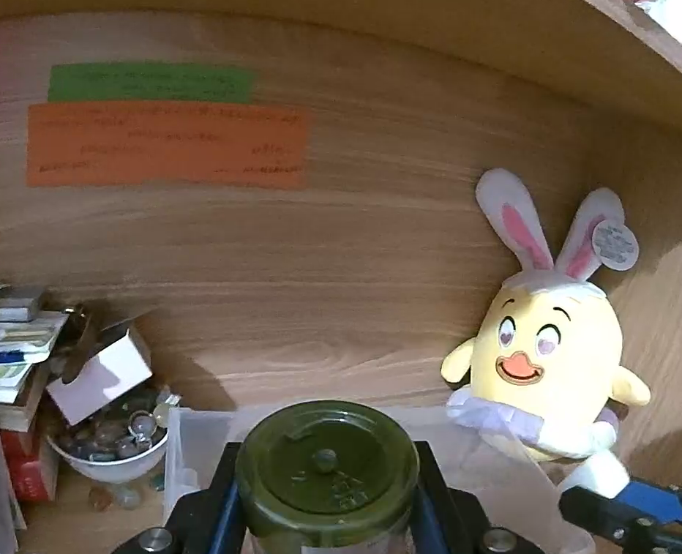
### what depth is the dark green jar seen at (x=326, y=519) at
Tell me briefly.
The camera is separated from the dark green jar seen at (x=326, y=519) by 8.3 cm.

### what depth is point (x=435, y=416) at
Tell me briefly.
The camera is separated from point (x=435, y=416) by 33.9 cm.

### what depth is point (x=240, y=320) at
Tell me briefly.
The camera is separated from point (x=240, y=320) by 37.3 cm.

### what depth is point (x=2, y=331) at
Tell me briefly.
The camera is separated from point (x=2, y=331) by 22.1 cm.

